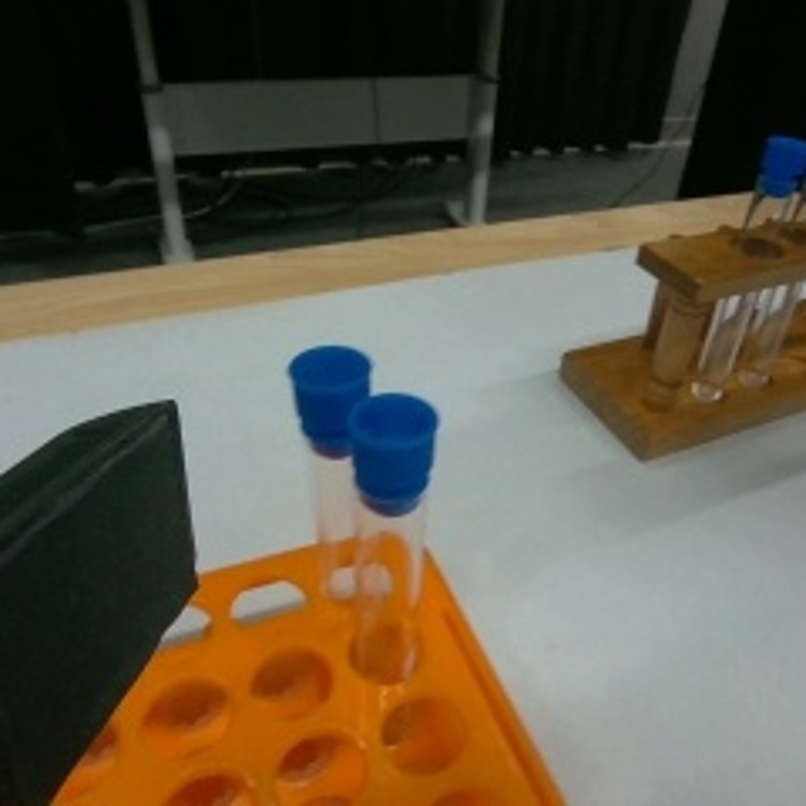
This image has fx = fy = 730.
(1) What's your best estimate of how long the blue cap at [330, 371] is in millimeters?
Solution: 22
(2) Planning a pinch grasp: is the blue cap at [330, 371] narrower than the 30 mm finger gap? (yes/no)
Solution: yes
